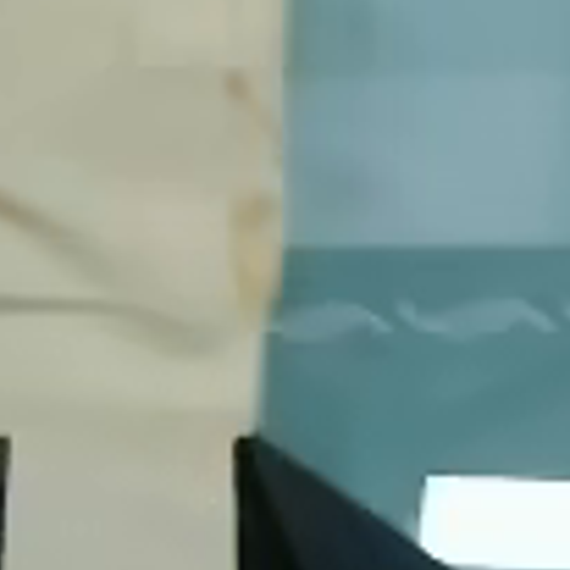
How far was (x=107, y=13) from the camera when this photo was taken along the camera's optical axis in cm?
26.5

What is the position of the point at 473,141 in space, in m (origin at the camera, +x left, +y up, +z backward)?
(-0.040, 0.031, -0.281)

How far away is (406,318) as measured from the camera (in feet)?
0.990

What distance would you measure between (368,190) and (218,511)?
0.312 ft

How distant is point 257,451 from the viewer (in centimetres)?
18.9

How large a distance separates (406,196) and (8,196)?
0.295 feet

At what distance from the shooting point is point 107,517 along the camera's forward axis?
0.326m

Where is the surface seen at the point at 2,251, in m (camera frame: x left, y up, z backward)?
(0.066, 0.008, -0.292)

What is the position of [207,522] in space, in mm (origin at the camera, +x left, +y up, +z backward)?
(20, -61, -327)

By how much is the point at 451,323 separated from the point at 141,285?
0.237 ft

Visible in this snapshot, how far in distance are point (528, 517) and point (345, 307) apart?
7.4cm

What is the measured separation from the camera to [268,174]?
11.18 inches

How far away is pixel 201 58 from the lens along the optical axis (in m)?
0.271

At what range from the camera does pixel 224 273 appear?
0.296 m

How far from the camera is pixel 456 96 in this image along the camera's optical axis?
27.6 centimetres

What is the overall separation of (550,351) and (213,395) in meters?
0.079

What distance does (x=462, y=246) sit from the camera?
0.293 m

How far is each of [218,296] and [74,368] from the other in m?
0.041
